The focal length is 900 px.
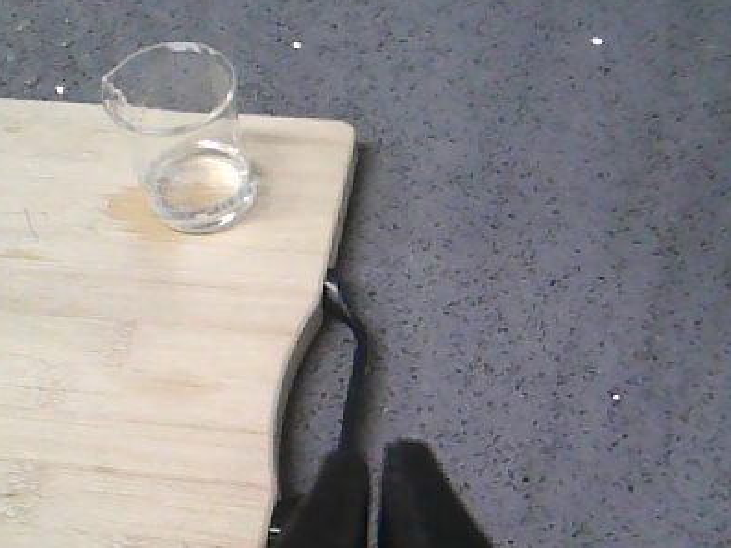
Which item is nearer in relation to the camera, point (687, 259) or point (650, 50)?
point (687, 259)

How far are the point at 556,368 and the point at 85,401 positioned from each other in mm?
170

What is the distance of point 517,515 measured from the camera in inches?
11.90

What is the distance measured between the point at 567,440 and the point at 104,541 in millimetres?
158

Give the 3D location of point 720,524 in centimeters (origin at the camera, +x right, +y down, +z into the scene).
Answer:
(11.7, 8.2, 29.6)

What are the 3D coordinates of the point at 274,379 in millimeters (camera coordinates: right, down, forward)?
(-32, 37, 320)

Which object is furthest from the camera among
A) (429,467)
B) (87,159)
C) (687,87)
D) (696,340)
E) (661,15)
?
(661,15)

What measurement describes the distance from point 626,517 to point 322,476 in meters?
0.22

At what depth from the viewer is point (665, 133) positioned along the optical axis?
16.13 inches

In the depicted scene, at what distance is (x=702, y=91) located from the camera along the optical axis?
16.77 inches

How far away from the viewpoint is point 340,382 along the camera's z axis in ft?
1.11

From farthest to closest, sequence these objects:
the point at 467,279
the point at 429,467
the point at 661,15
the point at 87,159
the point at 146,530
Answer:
the point at 661,15 > the point at 87,159 > the point at 467,279 > the point at 146,530 > the point at 429,467

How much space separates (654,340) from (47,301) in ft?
0.76

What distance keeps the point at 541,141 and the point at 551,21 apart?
8.9 cm

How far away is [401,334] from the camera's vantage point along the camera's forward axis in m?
0.35

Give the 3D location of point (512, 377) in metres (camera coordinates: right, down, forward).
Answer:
(0.055, 0.038, 0.335)

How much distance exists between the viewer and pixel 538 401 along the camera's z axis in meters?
0.33

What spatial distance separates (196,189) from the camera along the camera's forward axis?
34.4 centimetres

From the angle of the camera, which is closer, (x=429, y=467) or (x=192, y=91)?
(x=429, y=467)

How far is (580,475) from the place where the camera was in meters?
0.31

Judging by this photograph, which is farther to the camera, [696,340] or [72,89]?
[72,89]

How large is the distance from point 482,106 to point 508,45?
4.8cm

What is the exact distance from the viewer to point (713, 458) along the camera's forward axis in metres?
0.31
